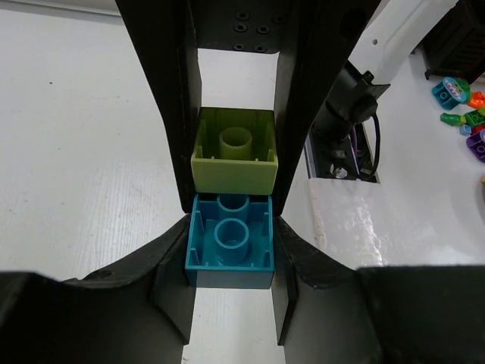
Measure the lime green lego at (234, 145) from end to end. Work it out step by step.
Real span ≈ 3.6 cm
Edges: (233, 193), (236, 109)
Span in pixels = √((236 - 233)² + (193 - 109)²) = 84 px
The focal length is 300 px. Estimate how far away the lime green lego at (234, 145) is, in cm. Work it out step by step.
Distance from the camera = focal length · real span / span in pixels = 300 · 3.6 / 84 = 12.9 cm
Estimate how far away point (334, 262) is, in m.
0.084
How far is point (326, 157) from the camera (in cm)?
49.7
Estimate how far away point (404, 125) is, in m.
0.577
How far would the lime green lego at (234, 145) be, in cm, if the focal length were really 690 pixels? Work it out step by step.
Distance from the camera = focal length · real span / span in pixels = 690 · 3.6 / 84 = 29.6 cm
